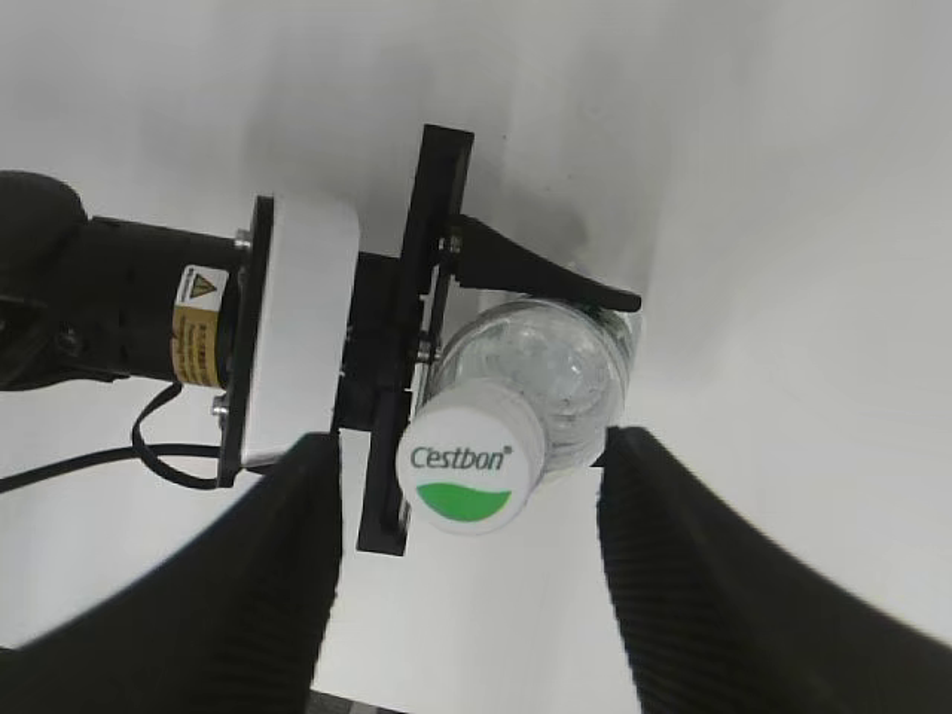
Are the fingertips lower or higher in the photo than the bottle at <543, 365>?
In the photo, the fingertips appear lower than the bottle at <543, 365>.
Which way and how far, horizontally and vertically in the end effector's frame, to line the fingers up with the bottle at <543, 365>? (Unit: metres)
It's 0.024 m right and 0.031 m down.
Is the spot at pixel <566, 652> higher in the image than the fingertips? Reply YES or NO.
NO.
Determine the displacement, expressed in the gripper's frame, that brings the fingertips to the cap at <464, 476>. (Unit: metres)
Go 0.001 m left, 0.026 m down and 0.037 m forward.
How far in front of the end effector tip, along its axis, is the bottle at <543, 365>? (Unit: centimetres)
10.2 cm more.
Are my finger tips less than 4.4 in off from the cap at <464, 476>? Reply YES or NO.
YES
